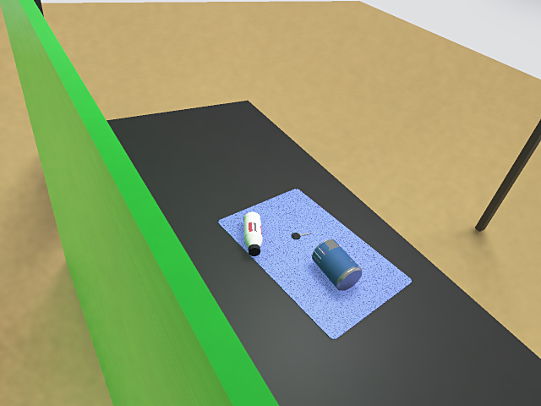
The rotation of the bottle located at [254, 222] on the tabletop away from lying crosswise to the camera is 85 degrees.
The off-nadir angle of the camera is 51 degrees.
